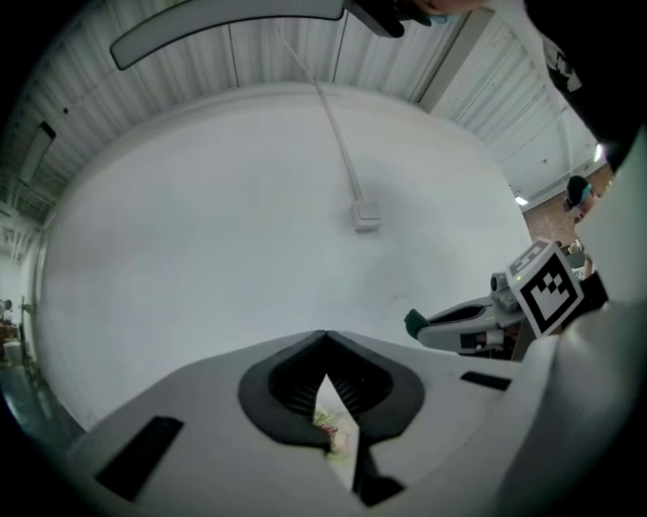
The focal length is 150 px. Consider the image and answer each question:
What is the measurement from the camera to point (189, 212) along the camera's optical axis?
394mm

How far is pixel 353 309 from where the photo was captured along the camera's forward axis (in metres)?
0.396

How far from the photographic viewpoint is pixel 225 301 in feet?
1.171

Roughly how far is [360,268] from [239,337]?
1.242 feet

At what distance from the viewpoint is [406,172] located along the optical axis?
0.550 m

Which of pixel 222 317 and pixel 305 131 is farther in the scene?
pixel 305 131

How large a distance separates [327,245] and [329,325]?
217 mm

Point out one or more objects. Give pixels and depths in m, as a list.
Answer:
- plain white wall [221, 233]: 0.395 m
- small box [365, 214]: 0.421 m

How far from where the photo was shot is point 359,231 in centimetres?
45.2

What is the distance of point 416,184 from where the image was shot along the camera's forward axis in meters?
0.541

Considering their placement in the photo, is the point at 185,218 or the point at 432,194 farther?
the point at 432,194

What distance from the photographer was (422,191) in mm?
537

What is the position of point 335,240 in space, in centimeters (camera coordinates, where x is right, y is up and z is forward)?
(3.7, 5.3, 43.4)

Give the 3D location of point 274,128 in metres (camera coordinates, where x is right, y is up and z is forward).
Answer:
(-0.205, 0.562, 0.521)

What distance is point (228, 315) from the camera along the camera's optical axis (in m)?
0.350

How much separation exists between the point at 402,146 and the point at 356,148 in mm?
278

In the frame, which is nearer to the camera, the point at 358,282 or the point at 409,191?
the point at 358,282

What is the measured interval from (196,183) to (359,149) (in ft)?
2.098
